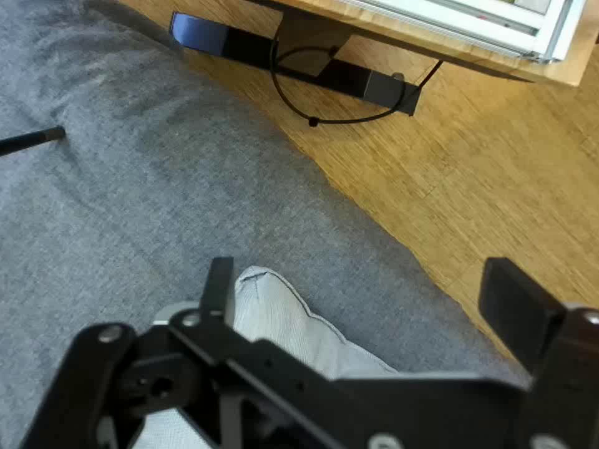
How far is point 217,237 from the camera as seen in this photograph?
2.402 feet

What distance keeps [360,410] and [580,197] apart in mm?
1301

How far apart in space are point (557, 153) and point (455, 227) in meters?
0.301

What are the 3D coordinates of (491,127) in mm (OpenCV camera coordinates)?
(466, -237, 1147)

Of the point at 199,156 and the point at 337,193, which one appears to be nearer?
the point at 199,156

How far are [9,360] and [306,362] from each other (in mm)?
565

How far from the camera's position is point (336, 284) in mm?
769

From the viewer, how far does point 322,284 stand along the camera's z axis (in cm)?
76.1

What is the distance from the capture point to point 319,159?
1138mm

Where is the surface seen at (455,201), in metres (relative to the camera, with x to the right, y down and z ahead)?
(0.388, -0.058, 1.167)

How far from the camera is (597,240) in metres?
1.197

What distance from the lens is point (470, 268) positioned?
1193mm

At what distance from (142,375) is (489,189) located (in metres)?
1.180

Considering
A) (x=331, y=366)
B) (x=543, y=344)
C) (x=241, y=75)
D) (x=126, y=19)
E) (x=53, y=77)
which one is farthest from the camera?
(x=241, y=75)

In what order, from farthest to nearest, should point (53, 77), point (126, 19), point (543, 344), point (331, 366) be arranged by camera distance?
point (126, 19), point (53, 77), point (331, 366), point (543, 344)

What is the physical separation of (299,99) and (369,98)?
6.61 inches

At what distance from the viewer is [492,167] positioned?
3.806 feet

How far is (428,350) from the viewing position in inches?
31.08

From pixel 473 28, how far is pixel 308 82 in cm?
63.5

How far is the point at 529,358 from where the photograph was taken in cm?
13.5

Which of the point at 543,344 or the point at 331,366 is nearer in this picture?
the point at 543,344

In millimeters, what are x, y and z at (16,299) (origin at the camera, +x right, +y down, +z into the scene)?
(-485, 129, 755)

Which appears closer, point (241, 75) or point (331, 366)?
point (331, 366)
